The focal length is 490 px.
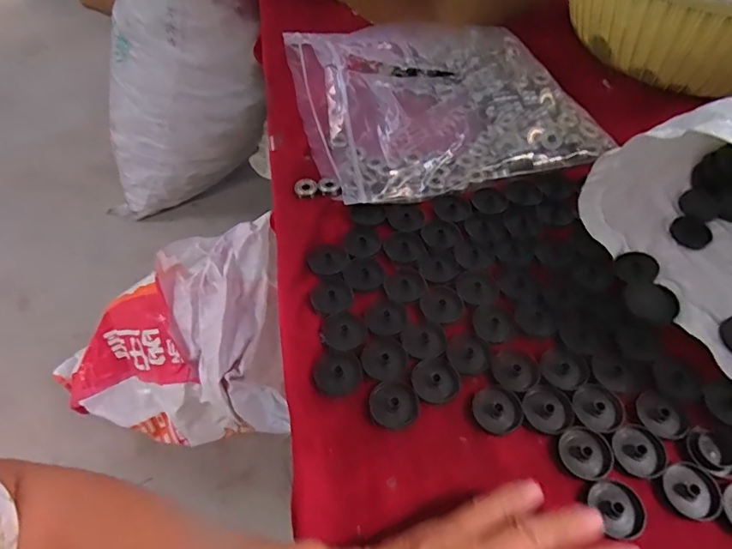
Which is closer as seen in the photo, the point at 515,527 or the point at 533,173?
the point at 515,527

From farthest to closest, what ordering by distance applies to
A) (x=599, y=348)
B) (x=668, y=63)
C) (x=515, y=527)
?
(x=668, y=63) > (x=599, y=348) > (x=515, y=527)

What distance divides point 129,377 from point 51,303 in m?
0.383

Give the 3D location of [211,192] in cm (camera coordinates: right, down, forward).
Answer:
(-44.1, -23.4, 140.9)

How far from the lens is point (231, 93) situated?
1.122 meters

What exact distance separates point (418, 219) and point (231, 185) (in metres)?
1.083

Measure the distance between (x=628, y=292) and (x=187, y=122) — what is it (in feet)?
3.545

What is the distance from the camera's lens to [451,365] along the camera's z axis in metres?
0.352

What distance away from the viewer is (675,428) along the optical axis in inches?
12.99

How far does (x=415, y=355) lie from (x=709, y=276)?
0.256 metres

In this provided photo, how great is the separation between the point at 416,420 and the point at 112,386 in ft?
2.399

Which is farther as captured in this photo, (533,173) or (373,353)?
(533,173)

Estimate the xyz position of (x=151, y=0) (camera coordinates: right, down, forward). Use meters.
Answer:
(-0.423, -0.540, 0.974)

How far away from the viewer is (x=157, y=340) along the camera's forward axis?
76.1cm

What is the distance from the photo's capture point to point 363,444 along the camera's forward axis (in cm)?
33.0

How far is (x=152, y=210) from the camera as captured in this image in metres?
1.343

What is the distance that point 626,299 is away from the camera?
0.384 meters

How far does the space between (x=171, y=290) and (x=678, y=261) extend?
0.615 metres

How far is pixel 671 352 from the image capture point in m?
0.361

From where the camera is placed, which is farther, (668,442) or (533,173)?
(533,173)

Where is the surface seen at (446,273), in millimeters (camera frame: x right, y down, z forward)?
(66, -1, 404)

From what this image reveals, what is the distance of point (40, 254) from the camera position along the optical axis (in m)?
1.453

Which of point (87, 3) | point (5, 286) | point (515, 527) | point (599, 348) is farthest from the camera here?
point (87, 3)
